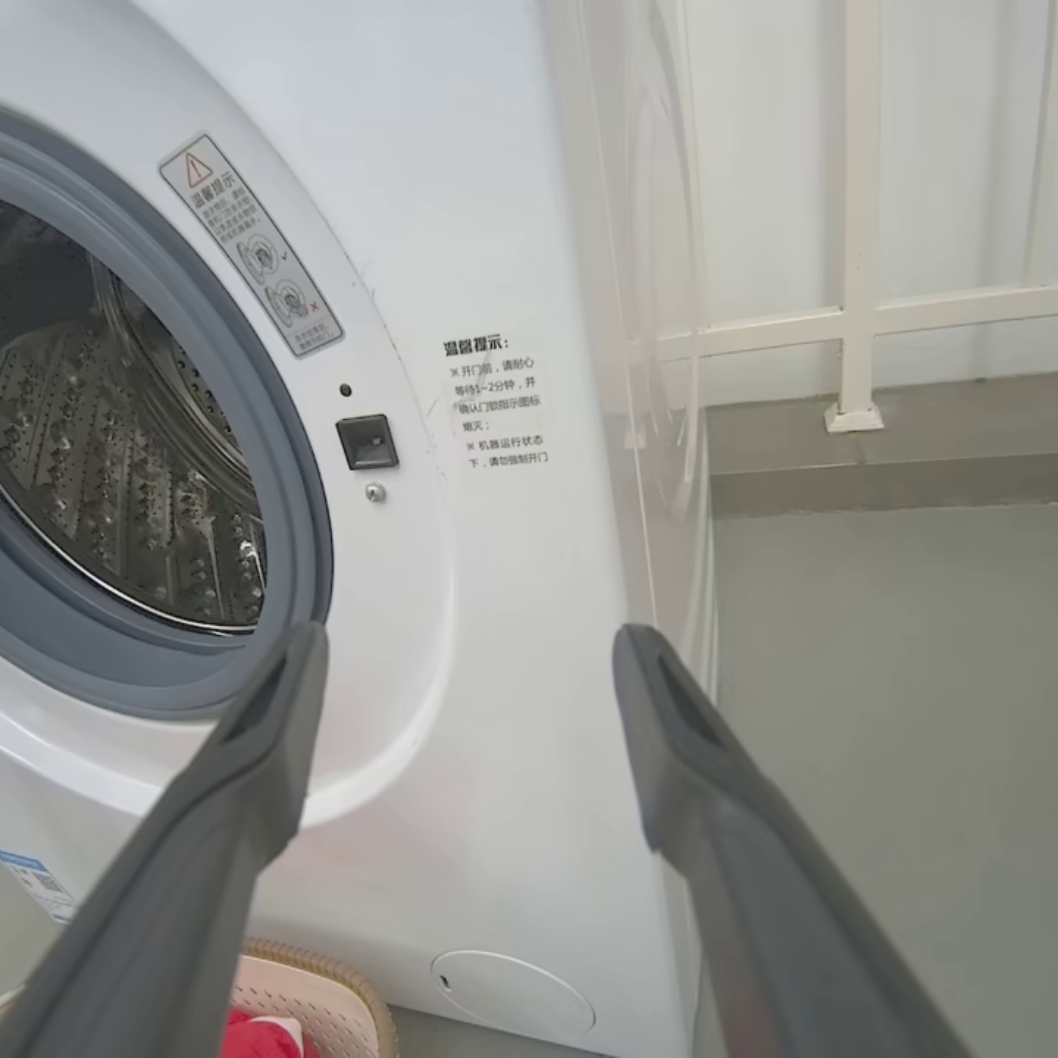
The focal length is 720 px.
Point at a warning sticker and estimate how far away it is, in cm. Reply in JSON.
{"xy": [203, 178], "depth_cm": 24.8}
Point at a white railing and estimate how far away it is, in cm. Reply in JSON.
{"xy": [758, 335], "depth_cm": 91.8}
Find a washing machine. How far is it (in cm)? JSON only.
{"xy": [91, 325], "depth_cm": 65.6}
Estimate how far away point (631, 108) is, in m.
0.272
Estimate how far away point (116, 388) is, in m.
0.674
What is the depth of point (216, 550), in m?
0.703
